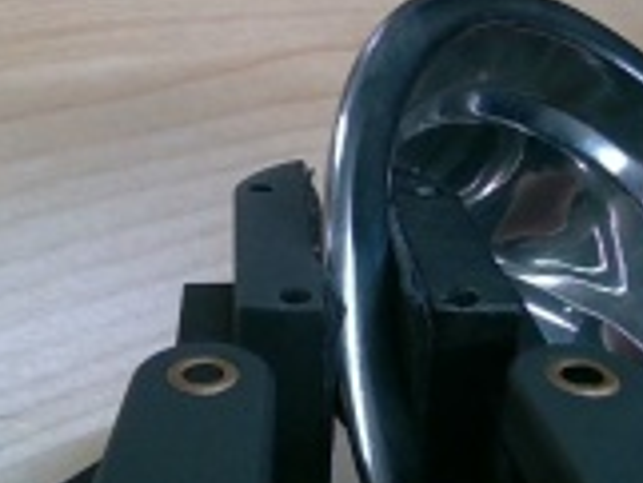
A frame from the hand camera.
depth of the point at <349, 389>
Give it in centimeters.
Maybe 8.4 cm.
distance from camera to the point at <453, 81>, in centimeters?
Roughly 16.5 cm from the viewpoint.
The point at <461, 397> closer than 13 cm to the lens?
yes
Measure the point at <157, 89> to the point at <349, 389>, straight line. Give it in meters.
Roughly 0.134 m.
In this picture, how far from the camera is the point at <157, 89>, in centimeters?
20.2 cm or so.
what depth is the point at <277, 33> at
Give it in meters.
Roughly 0.237 m from the viewpoint.
